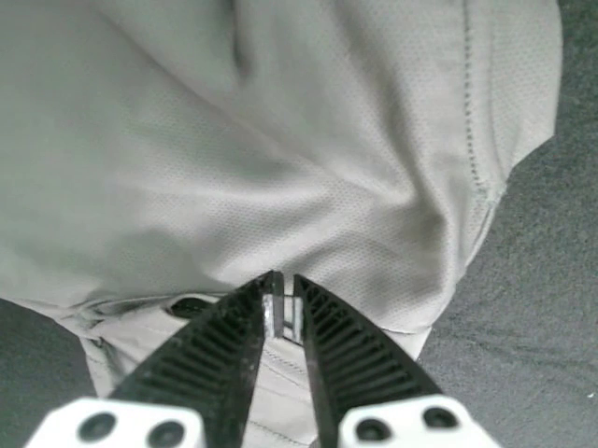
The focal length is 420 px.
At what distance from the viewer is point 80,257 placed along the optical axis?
6.75 inches

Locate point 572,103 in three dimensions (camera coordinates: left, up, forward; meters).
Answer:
(-0.097, 0.040, 0.148)

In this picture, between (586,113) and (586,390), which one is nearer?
(586,113)

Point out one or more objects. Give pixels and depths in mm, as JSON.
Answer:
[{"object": "shirt", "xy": [234, 140], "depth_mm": 152}]

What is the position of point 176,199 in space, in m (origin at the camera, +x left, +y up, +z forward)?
(0.044, 0.007, 0.159)

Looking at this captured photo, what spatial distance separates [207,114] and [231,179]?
0.024 m

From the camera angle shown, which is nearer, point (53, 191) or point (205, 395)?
point (205, 395)

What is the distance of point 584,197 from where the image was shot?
6.36 inches

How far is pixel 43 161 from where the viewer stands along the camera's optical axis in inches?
6.30

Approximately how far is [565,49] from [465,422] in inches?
5.05

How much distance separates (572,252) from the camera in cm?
17.1

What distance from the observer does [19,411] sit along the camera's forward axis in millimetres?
227

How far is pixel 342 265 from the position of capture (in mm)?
162

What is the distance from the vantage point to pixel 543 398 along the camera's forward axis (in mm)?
203

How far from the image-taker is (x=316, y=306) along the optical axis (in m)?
0.112

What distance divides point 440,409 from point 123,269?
13.5 centimetres

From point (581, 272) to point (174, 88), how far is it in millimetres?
175

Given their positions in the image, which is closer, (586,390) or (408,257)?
(408,257)
